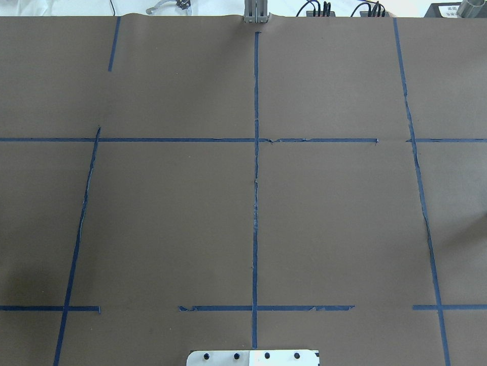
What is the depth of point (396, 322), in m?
0.747
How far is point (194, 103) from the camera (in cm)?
93.7
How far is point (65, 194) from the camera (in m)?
0.841
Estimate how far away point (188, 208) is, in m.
0.832
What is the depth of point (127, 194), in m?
0.846
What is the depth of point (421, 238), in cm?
81.6
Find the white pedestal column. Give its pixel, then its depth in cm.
(225, 357), 70.8 cm
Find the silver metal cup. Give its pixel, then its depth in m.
(467, 8), 1.074 m
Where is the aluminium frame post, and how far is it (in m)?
(255, 11), 0.991 m
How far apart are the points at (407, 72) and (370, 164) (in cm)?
30.4
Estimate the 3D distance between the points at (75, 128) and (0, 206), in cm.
24.7
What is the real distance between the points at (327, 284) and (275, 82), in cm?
53.7
